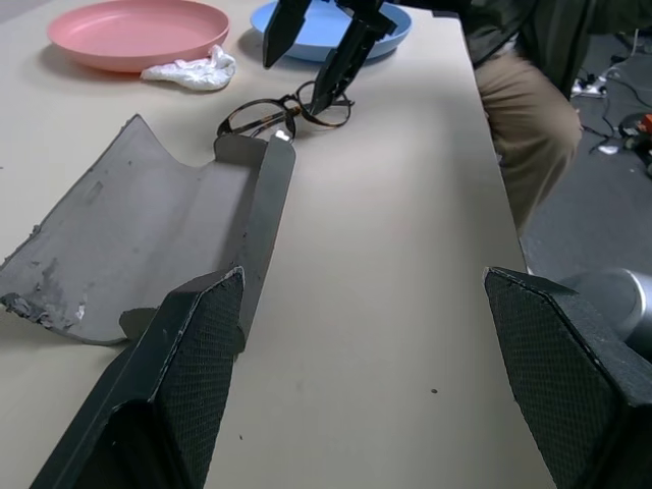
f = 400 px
Determine whether the crumpled white wad @ [193, 71] is positioned at a distance of less than 700 mm from the camera. Reply YES or NO.
YES
Say whether the surface at [137, 99] is located less than 190 mm from the camera that shot this. Reply YES or NO.
NO
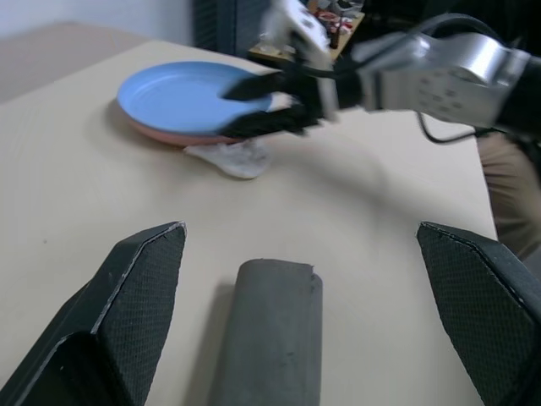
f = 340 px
Determine whether the pink plate @ [179, 136] is positioned at a distance of less than 300 mm from the camera. Reply YES or NO.
NO
Say whether the surface at [299, 133] is located less than 580 mm from the camera that shot this. Reply YES or NO.
YES
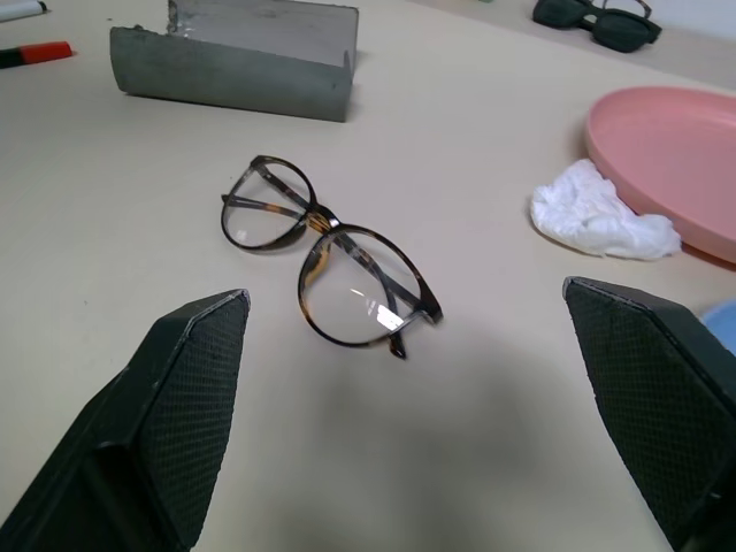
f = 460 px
Determine whether the surface at [600, 338] is positioned at a distance of less than 200 mm from the camera. Reply YES or NO.
YES
Say whether the surface at [253, 105] is located less than 200 mm from the camera that shot this. Reply YES or NO.
NO
